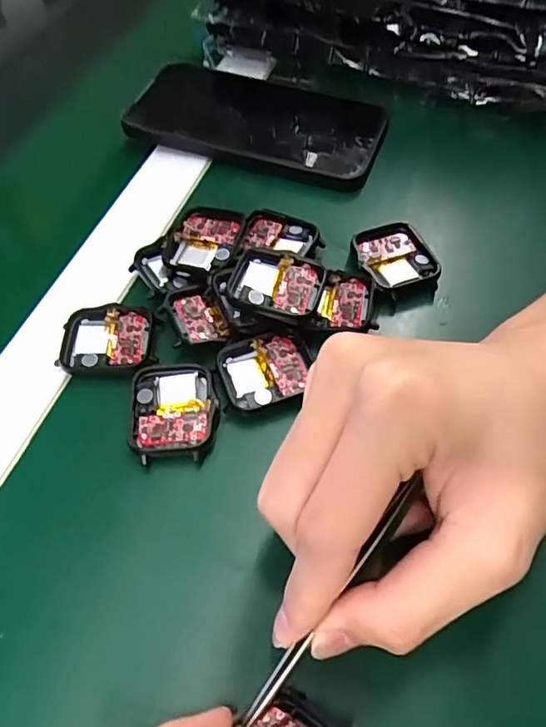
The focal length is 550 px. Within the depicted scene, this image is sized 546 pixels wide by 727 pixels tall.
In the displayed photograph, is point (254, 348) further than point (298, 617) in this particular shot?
Yes

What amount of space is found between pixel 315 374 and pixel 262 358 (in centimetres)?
8.2

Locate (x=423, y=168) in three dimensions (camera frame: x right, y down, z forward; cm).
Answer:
(11.3, -14.7, 41.7)

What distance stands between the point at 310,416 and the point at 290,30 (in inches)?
12.50

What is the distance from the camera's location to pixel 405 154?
0.402 metres

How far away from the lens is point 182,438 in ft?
0.787

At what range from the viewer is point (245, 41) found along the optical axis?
406mm

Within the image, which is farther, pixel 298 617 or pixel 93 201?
pixel 93 201

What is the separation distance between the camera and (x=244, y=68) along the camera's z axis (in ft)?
1.411

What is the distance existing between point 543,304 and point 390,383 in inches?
4.54

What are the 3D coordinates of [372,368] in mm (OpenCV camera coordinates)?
(29, 1, 162)

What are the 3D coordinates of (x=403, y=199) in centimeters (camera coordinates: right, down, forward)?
(10.7, -13.5, 45.3)

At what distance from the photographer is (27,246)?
1.288 meters

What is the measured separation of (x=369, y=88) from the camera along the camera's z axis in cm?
37.5

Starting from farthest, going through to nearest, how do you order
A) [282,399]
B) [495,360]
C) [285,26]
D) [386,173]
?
[386,173]
[285,26]
[282,399]
[495,360]

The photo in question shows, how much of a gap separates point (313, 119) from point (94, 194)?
1155mm

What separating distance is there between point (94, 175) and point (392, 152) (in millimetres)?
1170

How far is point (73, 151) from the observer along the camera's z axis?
4.500 feet

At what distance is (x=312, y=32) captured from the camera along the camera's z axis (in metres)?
0.371

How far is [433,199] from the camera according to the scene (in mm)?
452

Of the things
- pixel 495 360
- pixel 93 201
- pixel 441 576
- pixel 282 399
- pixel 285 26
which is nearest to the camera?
pixel 441 576

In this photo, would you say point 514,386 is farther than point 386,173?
No

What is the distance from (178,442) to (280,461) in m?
0.074
